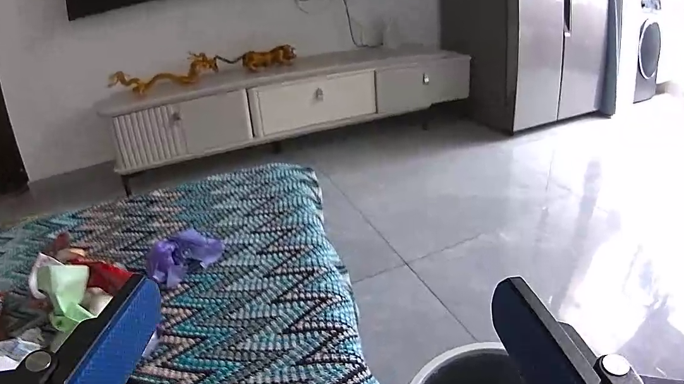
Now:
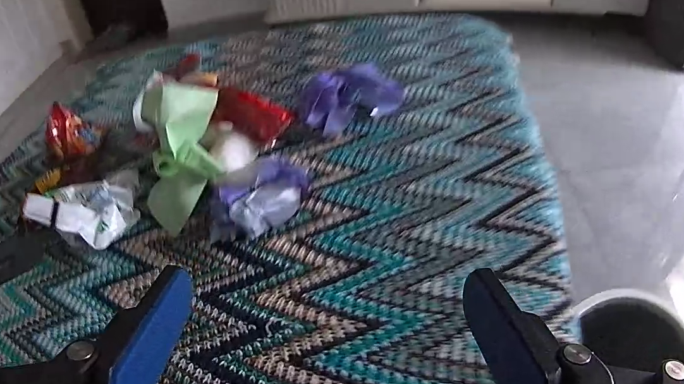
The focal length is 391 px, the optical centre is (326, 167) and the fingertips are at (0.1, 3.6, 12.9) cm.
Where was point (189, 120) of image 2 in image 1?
[70, 288]
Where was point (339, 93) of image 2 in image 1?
[173, 254]
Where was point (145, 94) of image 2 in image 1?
[37, 271]
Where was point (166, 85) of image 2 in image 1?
[51, 264]
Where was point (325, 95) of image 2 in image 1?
[163, 258]
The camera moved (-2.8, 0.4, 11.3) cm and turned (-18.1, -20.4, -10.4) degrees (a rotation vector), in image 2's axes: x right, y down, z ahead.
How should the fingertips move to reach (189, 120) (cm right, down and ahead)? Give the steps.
Same point in image 1: (70, 288)
Lens distortion: too large to triangulate
Depth ≈ 25.1 cm
Right of the camera ≈ -9.3 cm
Down from the camera ≈ -3.2 cm
Offset = (right, down, depth) - fingertips = (-9.3, -3.2, 25.1) - (0.1, 3.6, 12.9) = (-9.4, -6.8, 12.2) cm
Would closing now pinch that exact spot? no
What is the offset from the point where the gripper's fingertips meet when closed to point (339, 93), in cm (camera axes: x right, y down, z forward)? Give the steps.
Same point in image 1: (173, 254)
Lens distortion: too large to triangulate
Depth ≈ 30.1 cm
Right of the camera = (x - centre x) · depth / focal length = (339 - 326) · 30.1 / 391 = 1.0 cm
Down from the camera = (y - centre y) · depth / focal length = (93 - 167) · 30.1 / 391 = -5.7 cm
Offset = (right, down, depth) - fingertips = (1.0, -5.7, 30.1) - (0.1, 3.6, 12.9) = (0.9, -9.3, 17.2) cm
Would closing now pinch that exact spot? no
